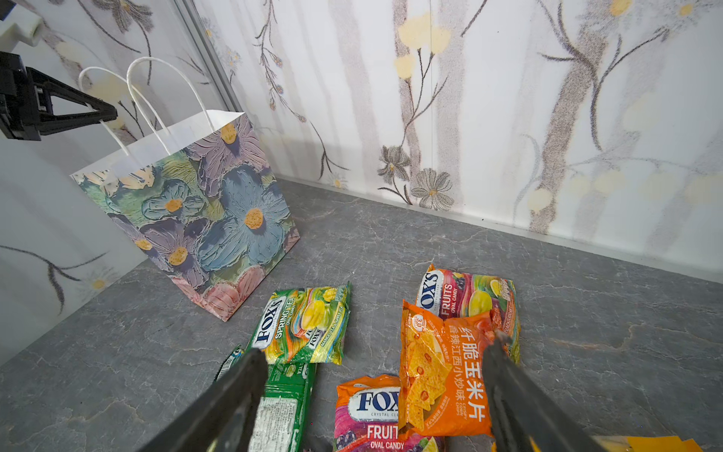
The mango gummy pouch @ (x=305, y=317) is approximately 5.5 inches in width.
The segment joining the orange pouch @ (x=443, y=396) and the mango gummy pouch @ (x=305, y=317) has a length of 8.4 inches.
The bag @ (x=186, y=190) lies at roughly 14.1 inches from the camera.
